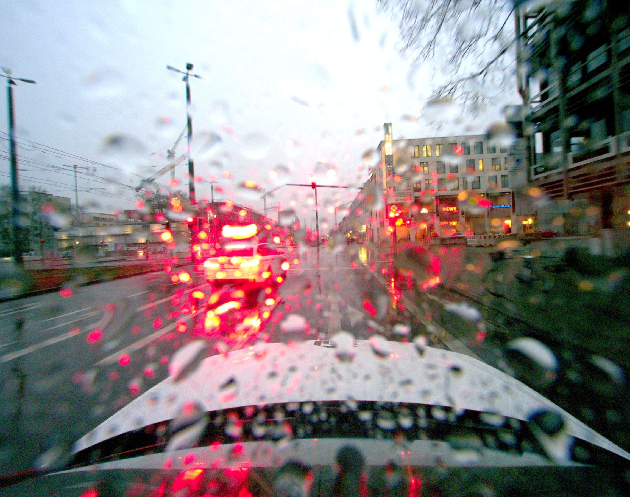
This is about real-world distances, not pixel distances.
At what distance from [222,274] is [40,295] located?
5934mm

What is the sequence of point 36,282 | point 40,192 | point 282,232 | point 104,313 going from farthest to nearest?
point 282,232
point 40,192
point 36,282
point 104,313

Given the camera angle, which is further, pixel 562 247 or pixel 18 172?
pixel 18 172

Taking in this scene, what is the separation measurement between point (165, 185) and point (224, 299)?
15664 millimetres

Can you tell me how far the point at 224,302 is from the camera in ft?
25.6

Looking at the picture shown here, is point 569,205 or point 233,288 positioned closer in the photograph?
point 233,288

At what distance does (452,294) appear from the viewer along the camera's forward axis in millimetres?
6784

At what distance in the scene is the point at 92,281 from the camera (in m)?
11.1

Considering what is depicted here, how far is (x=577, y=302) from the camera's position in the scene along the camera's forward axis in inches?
199

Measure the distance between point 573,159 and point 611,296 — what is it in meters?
11.6

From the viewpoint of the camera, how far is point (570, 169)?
507 inches

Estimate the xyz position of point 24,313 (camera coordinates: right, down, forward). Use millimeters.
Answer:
(-6727, 1490, 6703)

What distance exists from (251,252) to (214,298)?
1659 millimetres

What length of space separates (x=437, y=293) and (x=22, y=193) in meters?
29.5

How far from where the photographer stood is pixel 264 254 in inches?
332

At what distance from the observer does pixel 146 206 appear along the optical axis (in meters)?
19.4

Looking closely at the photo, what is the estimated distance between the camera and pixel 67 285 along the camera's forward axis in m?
10.3

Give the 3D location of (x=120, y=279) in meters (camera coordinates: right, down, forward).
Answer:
(-8.43, 1.31, 12.25)

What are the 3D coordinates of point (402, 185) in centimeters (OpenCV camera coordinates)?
(666, -477, 1965)

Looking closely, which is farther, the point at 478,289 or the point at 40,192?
the point at 40,192

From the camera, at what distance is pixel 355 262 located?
66.2 meters

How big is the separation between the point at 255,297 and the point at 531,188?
57.7 ft

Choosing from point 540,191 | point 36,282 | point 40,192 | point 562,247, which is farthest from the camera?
point 40,192
